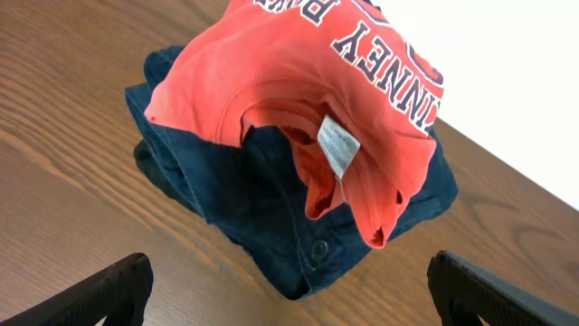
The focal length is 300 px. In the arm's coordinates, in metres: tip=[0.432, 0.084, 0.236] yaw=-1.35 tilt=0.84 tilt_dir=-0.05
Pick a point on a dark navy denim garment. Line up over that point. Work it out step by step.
Dark navy denim garment: at (238, 185)
Where the gripper would land: (224, 267)
Error right in the picture ≈ -0.003 m
Error up in the picture ≈ 0.062 m
Picture right, in the arm's axes = (cos(yaw), sin(yaw)) = (cos(-1.35), sin(-1.35)) = (0.219, -0.976)
Picture up, in the arm's axes = (-sin(yaw), cos(yaw)) = (0.976, 0.219)
Move = error right × picture right + error up × picture up = -0.003 × (0.219, -0.976) + 0.062 × (0.976, 0.219) = (0.060, 0.017) m
Target = tip + move = (0.432, 0.084) + (0.060, 0.017) = (0.492, 0.101) m
Length of the move = √(0.060² + 0.017²) = 0.062 m
Lined up before moving (within 0.02 m)? 0.062 ≥ 0.02, so no
